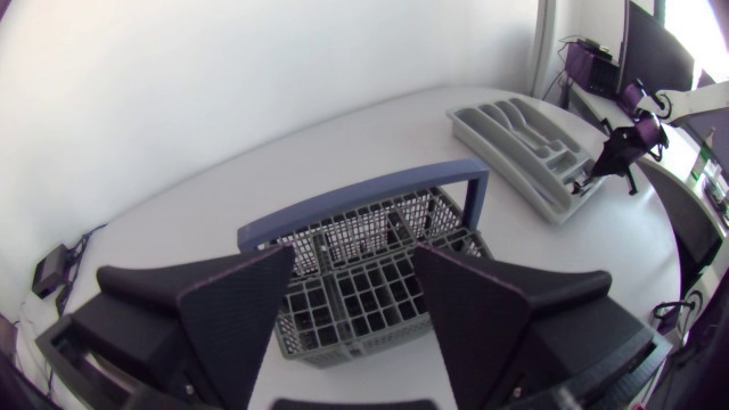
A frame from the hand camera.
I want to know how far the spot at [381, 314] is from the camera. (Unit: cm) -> 20.4 centimetres, roughly.
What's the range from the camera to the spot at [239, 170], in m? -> 0.574 metres or so.
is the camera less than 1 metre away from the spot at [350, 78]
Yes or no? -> yes
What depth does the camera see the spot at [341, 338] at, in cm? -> Depth: 19.0 centimetres.
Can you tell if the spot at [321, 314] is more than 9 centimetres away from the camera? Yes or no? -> yes
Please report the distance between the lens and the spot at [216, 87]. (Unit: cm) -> It's 50.4 centimetres away.
